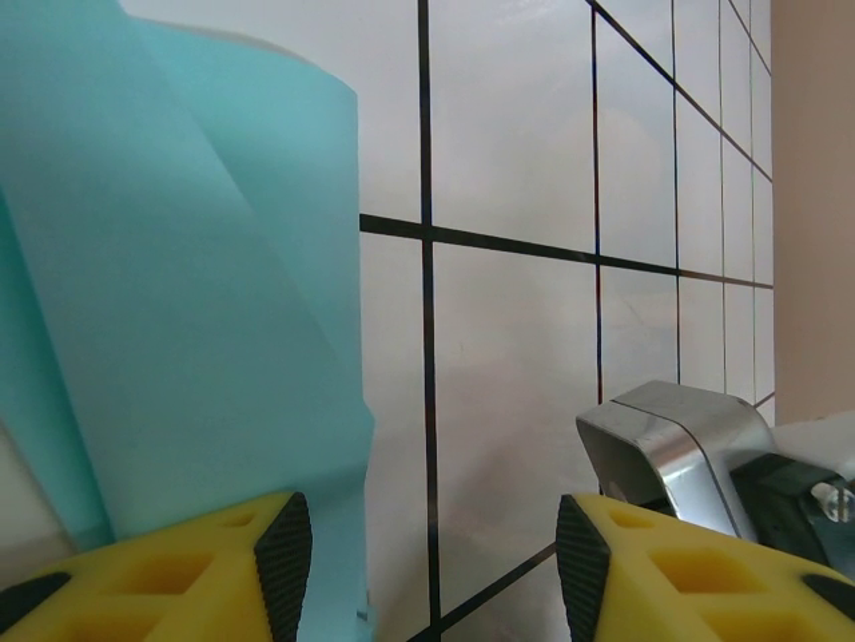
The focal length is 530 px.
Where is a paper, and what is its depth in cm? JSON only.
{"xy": [175, 268], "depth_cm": 8.5}
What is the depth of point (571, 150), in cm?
19.0
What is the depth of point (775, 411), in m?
0.522
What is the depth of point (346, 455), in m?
0.112
